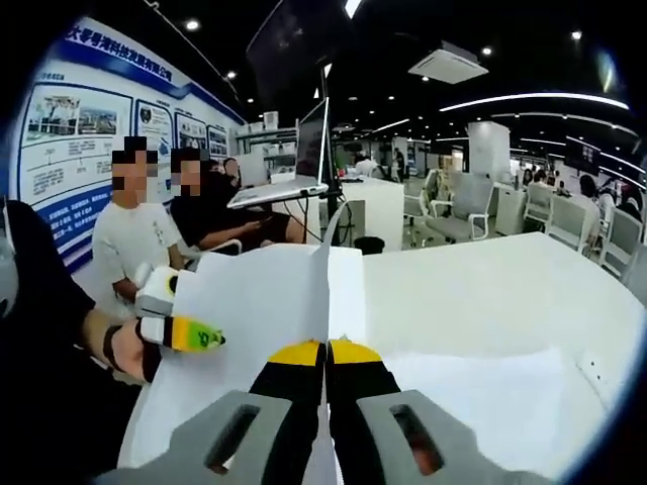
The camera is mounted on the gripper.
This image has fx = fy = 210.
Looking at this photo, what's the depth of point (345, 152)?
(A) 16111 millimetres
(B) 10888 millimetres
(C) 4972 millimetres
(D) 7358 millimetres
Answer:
C
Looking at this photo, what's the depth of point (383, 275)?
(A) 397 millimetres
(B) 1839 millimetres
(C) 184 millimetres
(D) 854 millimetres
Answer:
A
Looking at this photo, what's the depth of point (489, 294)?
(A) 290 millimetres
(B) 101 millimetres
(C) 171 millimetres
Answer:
A
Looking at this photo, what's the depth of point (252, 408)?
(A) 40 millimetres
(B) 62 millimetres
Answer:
B
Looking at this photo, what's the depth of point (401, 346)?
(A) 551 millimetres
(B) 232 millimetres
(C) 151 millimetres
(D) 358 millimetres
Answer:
B
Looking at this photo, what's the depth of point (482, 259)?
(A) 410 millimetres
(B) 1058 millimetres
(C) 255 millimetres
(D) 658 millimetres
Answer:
A
